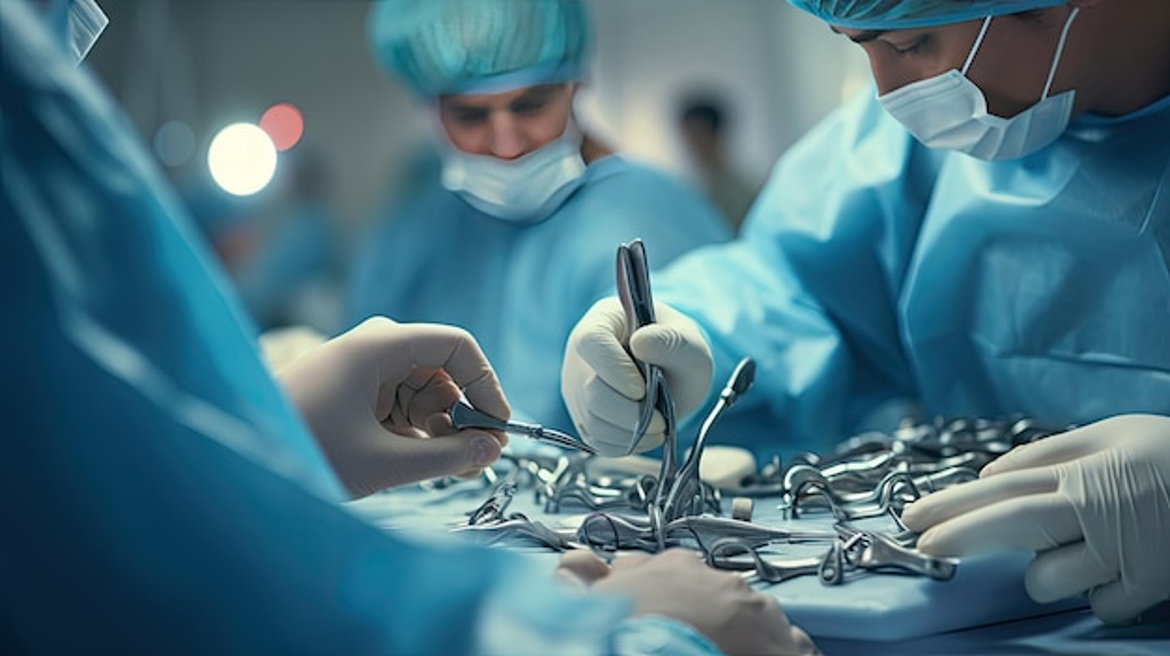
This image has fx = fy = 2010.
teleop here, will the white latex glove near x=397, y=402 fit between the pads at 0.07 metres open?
no
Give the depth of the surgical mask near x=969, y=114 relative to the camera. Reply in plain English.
The range from the camera to the surgical mask near x=969, y=114 is 1.48 metres.
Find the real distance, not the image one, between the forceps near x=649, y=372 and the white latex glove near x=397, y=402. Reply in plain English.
Measured point to point, the forceps near x=649, y=372 and the white latex glove near x=397, y=402 are 0.19 metres apart.
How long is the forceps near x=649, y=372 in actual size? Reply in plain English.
From one end to the other, the forceps near x=649, y=372 is roughly 0.19 metres.
